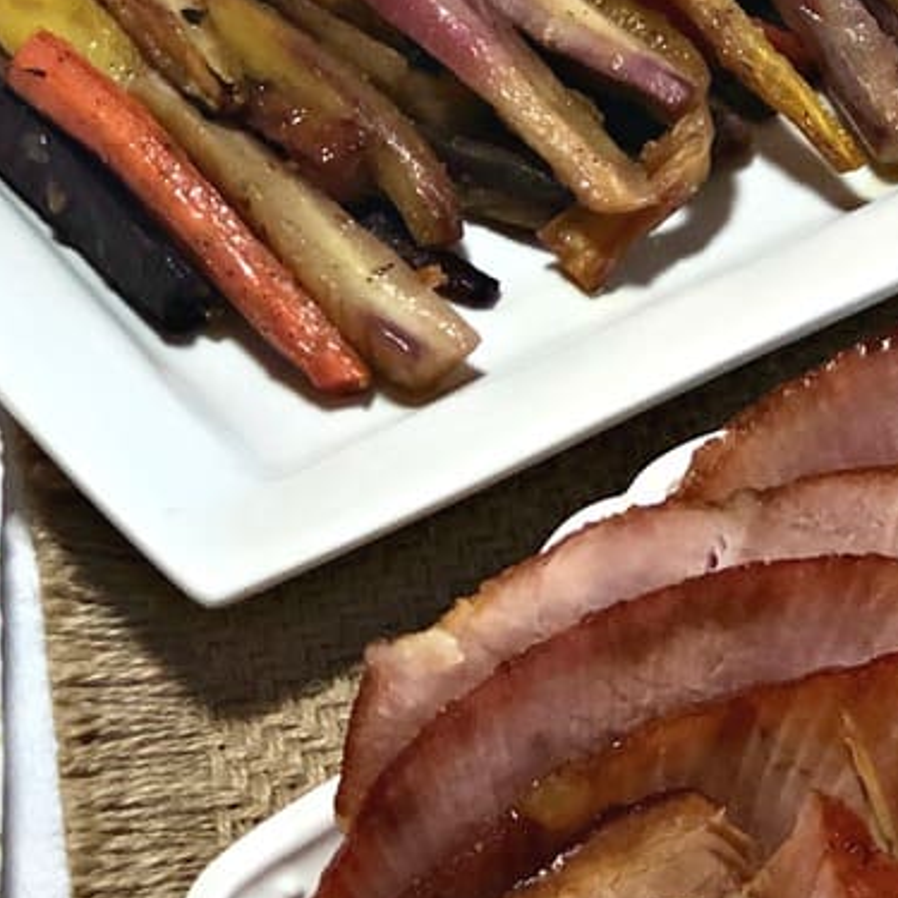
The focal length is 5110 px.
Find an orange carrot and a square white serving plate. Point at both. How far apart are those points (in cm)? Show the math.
Orange carrot: at (185, 209), depth ≈ 99.5 cm
Square white serving plate: at (544, 338), depth ≈ 99.8 cm
Difference across the image ≈ 7.4 cm
Depth difference = 99.8 - 99.5 = 0.3 cm
Straight-line distance = sqrt(difference across the image^2 + depth difference^2) = sqrt(7.4^2 + 0.3^2) = 7.4 cm
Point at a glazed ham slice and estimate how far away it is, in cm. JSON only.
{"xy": [702, 664], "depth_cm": 80.7}
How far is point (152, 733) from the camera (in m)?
0.940
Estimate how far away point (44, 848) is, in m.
0.924
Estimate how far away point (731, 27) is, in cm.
103.8
